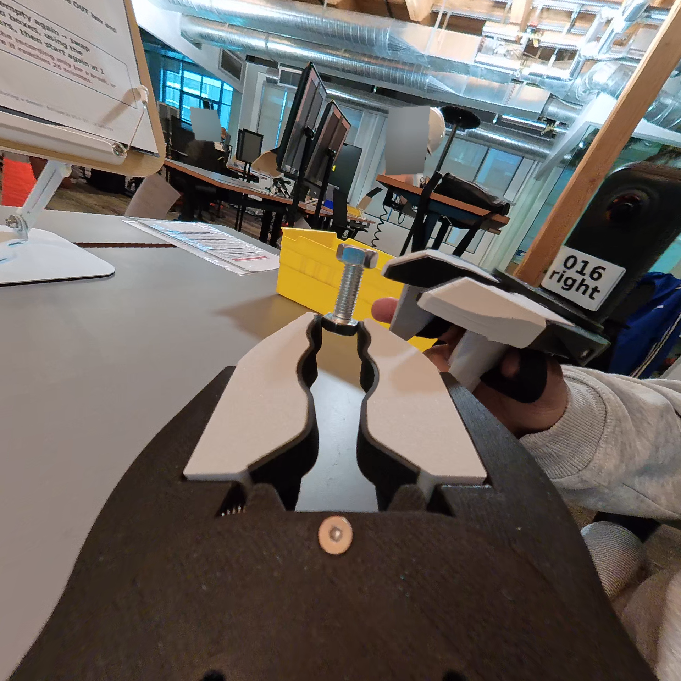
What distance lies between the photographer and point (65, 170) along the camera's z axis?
291 mm

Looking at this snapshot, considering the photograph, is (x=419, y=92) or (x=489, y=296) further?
(x=419, y=92)

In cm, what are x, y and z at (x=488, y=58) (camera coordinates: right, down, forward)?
(176.2, -336.2, 340.8)

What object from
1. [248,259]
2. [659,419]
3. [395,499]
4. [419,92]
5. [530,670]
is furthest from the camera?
[419,92]

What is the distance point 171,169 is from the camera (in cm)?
226.6

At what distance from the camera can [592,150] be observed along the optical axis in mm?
2097

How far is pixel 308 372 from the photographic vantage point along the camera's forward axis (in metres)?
0.105

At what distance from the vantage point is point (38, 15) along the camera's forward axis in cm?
23.6

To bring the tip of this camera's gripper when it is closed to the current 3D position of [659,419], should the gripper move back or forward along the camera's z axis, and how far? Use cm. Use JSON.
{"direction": "forward", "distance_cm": 7.6}

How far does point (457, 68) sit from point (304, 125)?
408.5cm

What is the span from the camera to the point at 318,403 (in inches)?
10.50

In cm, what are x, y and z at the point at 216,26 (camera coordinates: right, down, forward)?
(-215.6, -545.3, 495.5)

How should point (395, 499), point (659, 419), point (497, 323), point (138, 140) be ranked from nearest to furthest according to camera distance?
point (395, 499) → point (497, 323) → point (659, 419) → point (138, 140)

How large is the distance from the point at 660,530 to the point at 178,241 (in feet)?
4.231

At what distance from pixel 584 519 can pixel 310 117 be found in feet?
5.176

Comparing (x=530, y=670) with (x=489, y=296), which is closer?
(x=530, y=670)

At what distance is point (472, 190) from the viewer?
1463 millimetres

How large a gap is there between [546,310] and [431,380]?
0.098 m

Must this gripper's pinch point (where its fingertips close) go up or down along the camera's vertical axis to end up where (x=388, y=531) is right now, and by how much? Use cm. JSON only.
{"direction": "down", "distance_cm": 4.3}

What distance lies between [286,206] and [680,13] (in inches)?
114.22

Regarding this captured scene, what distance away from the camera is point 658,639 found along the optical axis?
0.573 ft

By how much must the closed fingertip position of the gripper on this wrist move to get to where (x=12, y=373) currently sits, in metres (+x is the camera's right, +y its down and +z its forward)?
(-0.219, 0.031, 0.048)

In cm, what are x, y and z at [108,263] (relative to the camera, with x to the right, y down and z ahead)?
(-30.7, -10.3, 37.9)

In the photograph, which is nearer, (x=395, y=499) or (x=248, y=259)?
(x=395, y=499)

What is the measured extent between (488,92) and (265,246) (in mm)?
4912

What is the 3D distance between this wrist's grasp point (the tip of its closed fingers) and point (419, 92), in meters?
5.792

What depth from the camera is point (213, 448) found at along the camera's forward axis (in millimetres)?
69
